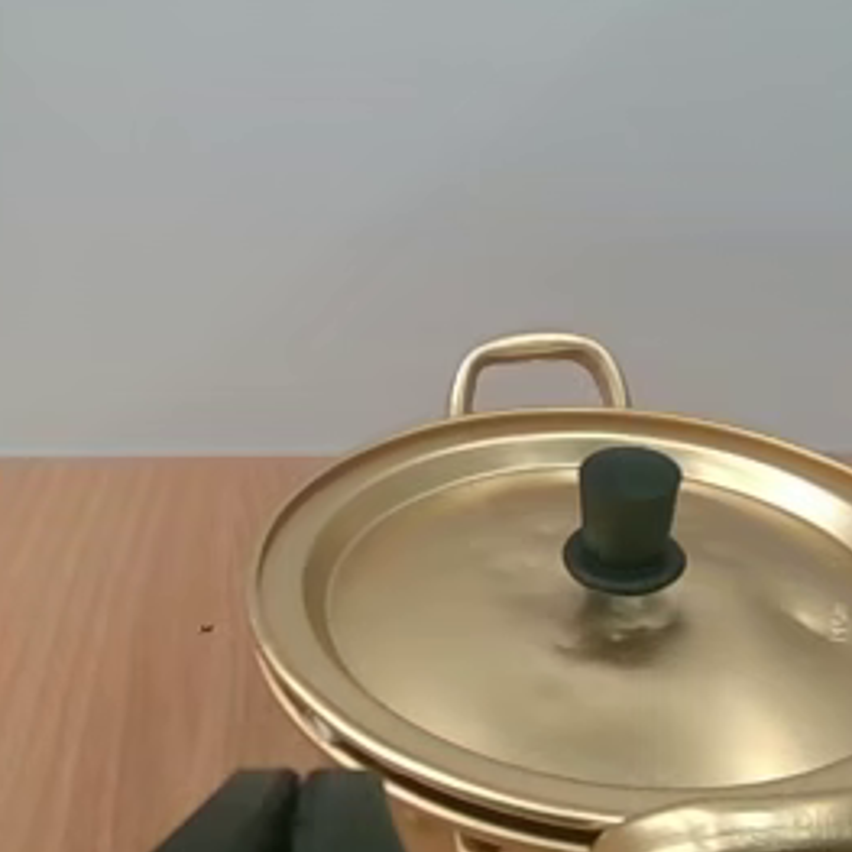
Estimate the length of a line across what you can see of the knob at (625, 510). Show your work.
Physical size ≈ 3.4 cm
Edges: (625, 445), (625, 597)
Apparent size = 597 − 445 = 152 px
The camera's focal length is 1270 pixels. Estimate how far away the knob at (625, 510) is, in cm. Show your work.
Depth = focal length × physical size ÷ apparent size = 1270 × 3.4 ÷ 152 = 28.4 cm
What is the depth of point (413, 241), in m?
0.454
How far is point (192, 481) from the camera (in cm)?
47.7
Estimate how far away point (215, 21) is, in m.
0.411
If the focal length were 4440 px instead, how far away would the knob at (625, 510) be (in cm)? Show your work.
Depth = focal length × physical size ÷ apparent size = 4440 × 3.4 ÷ 152 = 99.3 cm
